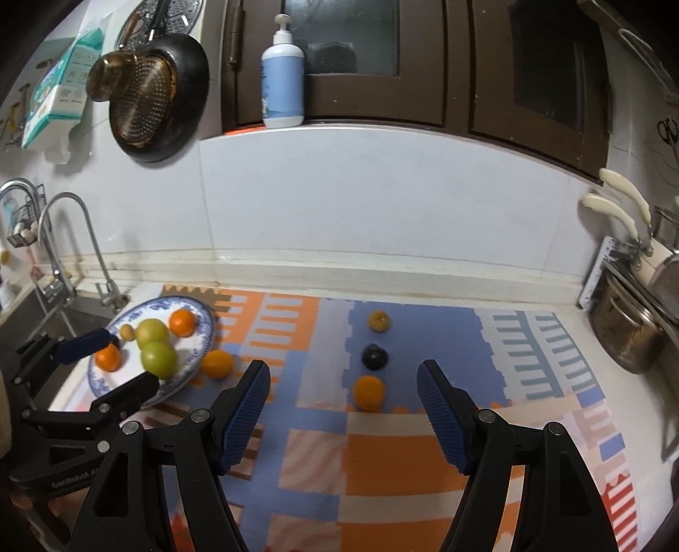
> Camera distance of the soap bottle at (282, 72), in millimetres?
250
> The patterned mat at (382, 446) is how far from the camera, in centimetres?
20.8
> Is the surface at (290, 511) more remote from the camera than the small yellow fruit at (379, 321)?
nope
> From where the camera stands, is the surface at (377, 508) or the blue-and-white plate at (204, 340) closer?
surface at (377, 508)
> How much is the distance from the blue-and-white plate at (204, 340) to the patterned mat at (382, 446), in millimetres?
242
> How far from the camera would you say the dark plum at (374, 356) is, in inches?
10.8
